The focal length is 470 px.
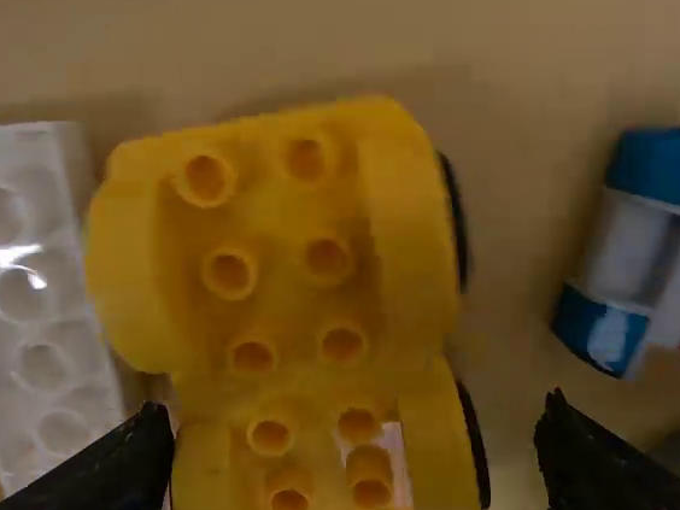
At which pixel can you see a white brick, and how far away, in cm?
[42,304], 9.1 cm

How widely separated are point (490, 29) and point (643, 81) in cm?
3.2

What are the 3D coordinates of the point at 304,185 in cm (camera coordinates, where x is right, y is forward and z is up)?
(-0.5, 7.2, 1.1)

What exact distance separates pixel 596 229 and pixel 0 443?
133 millimetres

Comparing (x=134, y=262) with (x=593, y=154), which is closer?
(x=134, y=262)

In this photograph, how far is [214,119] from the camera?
94 millimetres

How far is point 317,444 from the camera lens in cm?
8.3

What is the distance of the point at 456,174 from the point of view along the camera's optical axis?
96mm

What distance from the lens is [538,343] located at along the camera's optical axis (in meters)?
0.107

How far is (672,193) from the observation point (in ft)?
0.275

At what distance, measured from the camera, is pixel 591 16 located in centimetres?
8.7

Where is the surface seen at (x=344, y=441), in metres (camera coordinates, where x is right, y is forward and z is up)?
(0.001, 0.083, -0.033)

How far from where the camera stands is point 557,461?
0.281 ft

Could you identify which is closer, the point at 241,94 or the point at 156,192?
the point at 156,192

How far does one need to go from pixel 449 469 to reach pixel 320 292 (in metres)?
0.035

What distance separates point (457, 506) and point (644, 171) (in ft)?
0.226

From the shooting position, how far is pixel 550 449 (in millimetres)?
89
